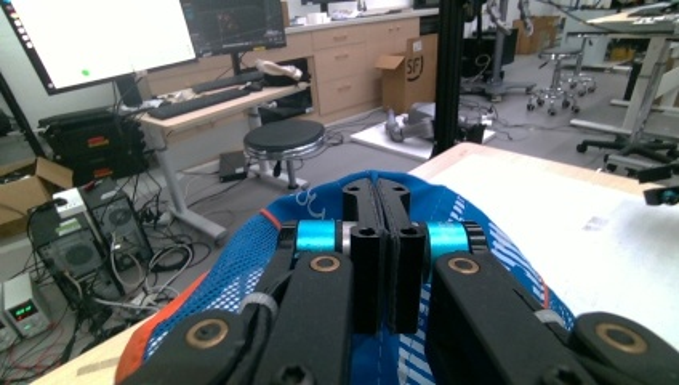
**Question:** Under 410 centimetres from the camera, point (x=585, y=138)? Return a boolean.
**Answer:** True

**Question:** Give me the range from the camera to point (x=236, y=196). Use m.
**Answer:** 2.155

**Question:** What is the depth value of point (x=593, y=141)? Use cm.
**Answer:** 227.0

